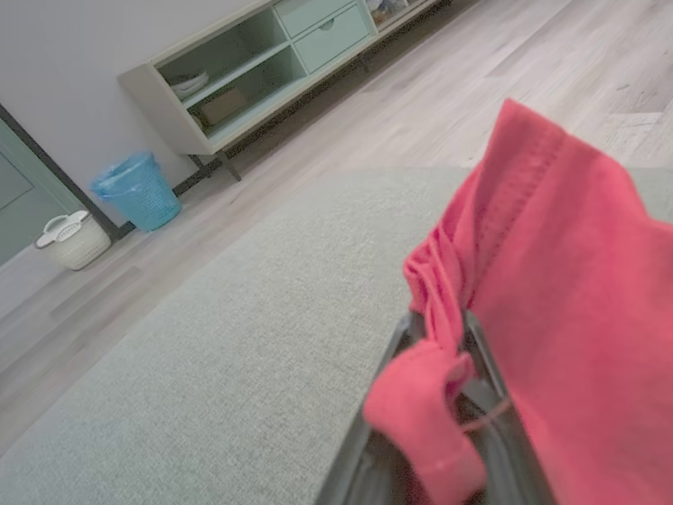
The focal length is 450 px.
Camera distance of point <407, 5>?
Roughly 2.43 meters.

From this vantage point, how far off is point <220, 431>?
Roughly 0.26 meters.

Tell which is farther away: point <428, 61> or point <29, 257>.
Point <29, 257>.

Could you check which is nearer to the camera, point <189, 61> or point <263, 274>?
Point <263, 274>.

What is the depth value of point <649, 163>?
Roughly 0.81 meters.

